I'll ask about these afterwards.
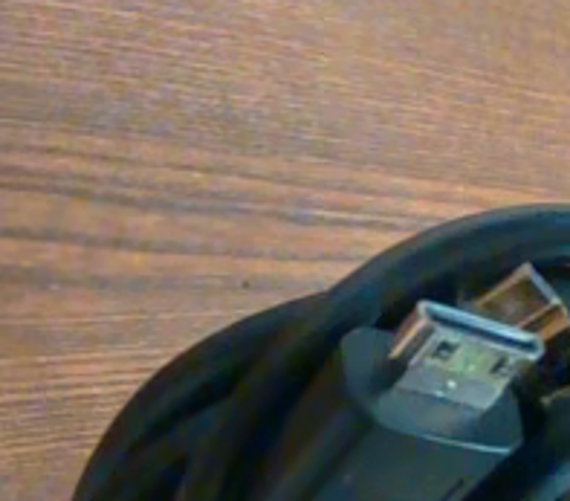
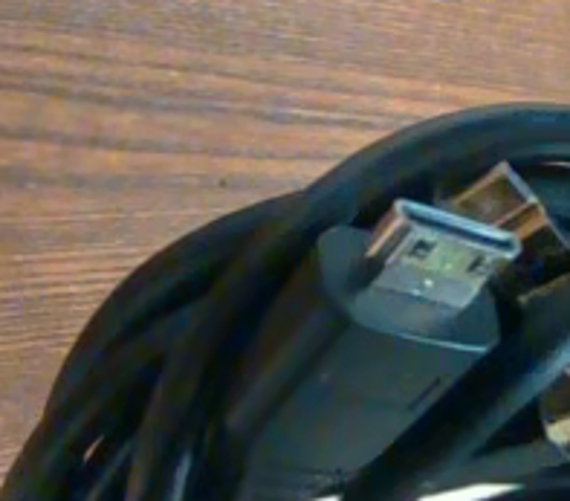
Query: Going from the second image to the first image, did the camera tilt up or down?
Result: up
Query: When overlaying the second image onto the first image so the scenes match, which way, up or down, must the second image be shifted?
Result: down
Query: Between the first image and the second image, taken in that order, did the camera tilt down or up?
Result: down
